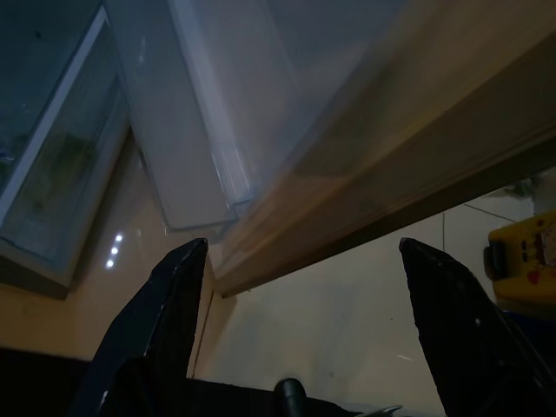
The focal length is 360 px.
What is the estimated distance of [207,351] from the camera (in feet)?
2.295

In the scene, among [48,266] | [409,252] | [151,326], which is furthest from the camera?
[48,266]

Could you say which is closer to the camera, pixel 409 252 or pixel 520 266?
pixel 409 252

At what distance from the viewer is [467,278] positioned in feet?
0.276

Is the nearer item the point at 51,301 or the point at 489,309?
the point at 489,309

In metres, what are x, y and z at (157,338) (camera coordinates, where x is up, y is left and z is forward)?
(-0.026, 0.024, 0.069)

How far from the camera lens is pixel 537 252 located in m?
0.883

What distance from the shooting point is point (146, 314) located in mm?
74

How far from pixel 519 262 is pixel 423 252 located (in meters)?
1.019

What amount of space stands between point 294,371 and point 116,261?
425 mm

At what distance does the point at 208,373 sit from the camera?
27.08 inches

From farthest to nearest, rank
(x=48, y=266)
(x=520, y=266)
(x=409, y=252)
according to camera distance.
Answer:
(x=520, y=266) > (x=48, y=266) > (x=409, y=252)

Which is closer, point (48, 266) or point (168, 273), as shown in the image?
point (168, 273)

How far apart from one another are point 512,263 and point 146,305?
1093 millimetres

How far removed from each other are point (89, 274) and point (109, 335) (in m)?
0.705

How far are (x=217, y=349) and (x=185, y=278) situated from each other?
67.9 centimetres

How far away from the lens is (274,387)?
71.0cm

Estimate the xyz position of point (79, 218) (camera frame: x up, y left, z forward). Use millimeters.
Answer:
(-21, 392, 685)

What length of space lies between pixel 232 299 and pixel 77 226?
33.6cm

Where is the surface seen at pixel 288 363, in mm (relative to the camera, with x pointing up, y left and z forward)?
(-323, -16, 732)

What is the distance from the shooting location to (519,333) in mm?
72

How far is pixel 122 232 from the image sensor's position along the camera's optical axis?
727 mm

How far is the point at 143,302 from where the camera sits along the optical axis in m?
0.077
